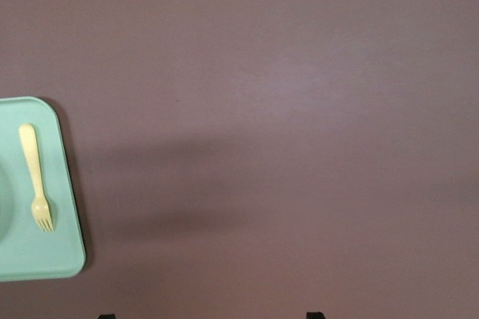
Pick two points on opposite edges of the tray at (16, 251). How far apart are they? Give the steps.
True span ≈ 27.4 cm
Edges: (15, 98), (25, 279)
Span in pixels = √((25 - 15)² + (279 - 98)²) = 181 px
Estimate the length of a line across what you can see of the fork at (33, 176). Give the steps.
True span ≈ 15.6 cm
Edges: (24, 124), (44, 231)
Span in pixels = √((44 - 24)² + (231 - 124)²) = 109 px
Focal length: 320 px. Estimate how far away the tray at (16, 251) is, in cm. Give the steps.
Depth = focal length × true span / span in pixels = 320 × 27.4 / 181 = 48.4 cm
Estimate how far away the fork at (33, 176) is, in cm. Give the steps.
Depth = focal length × true span / span in pixels = 320 × 15.6 / 109 = 45.8 cm
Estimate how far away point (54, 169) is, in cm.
45.6
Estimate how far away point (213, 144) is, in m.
0.445
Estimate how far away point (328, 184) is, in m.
0.454
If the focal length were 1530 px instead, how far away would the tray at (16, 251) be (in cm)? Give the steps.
Depth = focal length × true span / span in pixels = 1530 × 27.4 / 181 = 231.6 cm
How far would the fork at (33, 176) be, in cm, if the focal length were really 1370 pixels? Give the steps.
Depth = focal length × true span / span in pixels = 1370 × 15.6 / 109 = 196.1 cm
